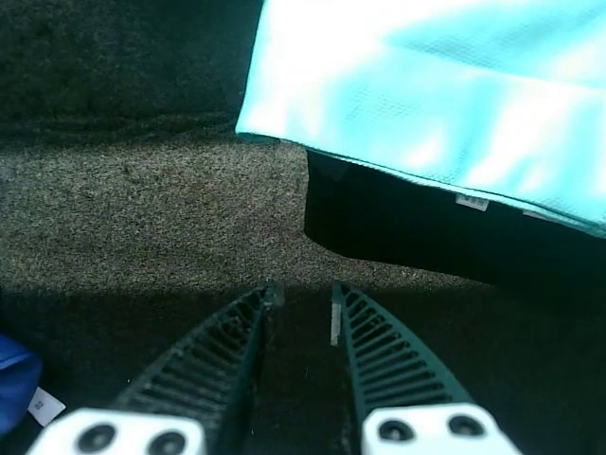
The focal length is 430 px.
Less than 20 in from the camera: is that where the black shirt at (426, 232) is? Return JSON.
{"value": true}
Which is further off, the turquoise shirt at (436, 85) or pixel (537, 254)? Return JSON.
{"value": "pixel (537, 254)"}
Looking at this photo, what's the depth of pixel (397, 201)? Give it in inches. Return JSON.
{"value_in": 8.7}
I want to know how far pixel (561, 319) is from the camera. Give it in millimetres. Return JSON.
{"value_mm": 222}
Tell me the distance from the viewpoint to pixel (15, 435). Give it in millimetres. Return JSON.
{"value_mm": 214}
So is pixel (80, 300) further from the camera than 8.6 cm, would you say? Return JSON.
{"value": true}
